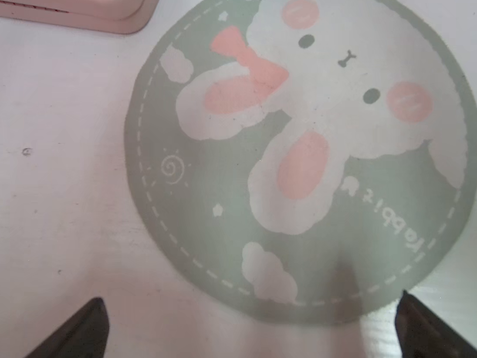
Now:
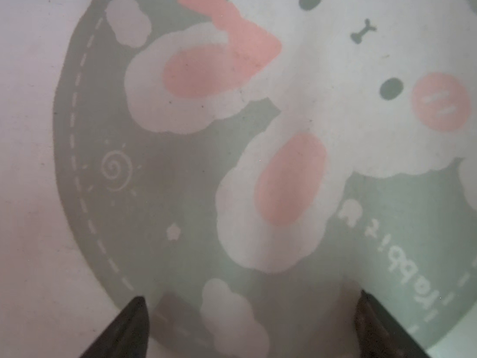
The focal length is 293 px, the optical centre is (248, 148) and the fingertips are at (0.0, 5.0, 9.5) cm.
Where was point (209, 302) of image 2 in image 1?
[248, 260]
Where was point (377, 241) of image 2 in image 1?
[373, 205]
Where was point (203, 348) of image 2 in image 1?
[245, 296]
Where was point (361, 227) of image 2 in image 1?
[360, 196]
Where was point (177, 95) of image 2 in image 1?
[215, 113]
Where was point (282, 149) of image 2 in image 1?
[295, 144]
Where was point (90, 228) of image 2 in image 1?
[154, 212]
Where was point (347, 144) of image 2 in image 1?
[343, 137]
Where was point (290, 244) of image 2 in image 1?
[307, 212]
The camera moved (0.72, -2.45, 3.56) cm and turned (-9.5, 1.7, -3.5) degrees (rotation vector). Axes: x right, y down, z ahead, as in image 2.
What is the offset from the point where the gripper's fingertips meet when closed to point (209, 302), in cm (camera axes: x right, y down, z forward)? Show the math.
Match in image 1: (248, 260)
Lens distortion: small
Without the rotation = (248, 260) rotated by (9.5, -1.7, 3.5) degrees = (234, 207)
Parallax in y = 207 - 302 = -95 px
Pixels from centre = 207 - 148 = 59 px
Depth = (focal length · move down - pixels from centre · move ahead) / parallax = (293 · (-2.45) - 59 · 3.56) / (-95) = (-717.85 - 210.04) / (-95) = -927.89 / (-95) = 9.8 cm
Right of the camera ≈ -1.3 cm
Down from the camera ≈ 4.8 cm
From the fingertips = (right, down, depth) - fingertips = (-1.3, 4.8, 9.8) - (0.0, 5.0, 9.5) = (-1.3, -0.2, 0.3) cm
Between the fingers? yes
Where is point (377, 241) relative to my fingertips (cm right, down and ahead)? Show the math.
Match in image 1: (373, 205)
Lens distortion: small
Without the rotation = (373, 205) rotated by (9.5, -1.7, 3.5) degrees = (358, 162)
Parallax in y = 162 - 241 = -79 px
Pixels from centre = 162 - 148 = 14 px
Depth = (focal length · move down - pixels from centre · move ahead) / parallax = (293 · (-2.45) - 14 · 3.56) / (-79) = (-717.85 - 49.84) / (-79) = -767.69 / (-79) = 9.7 cm
Right of the camera ≈ 4.3 cm
Down from the camera ≈ 2.9 cm
From the fingertips = (right, down, depth) - fingertips = (4.3, 2.9, 9.7) - (0.0, 5.0, 9.5) = (4.3, -2.1, 0.2) cm
Between the fingers? no
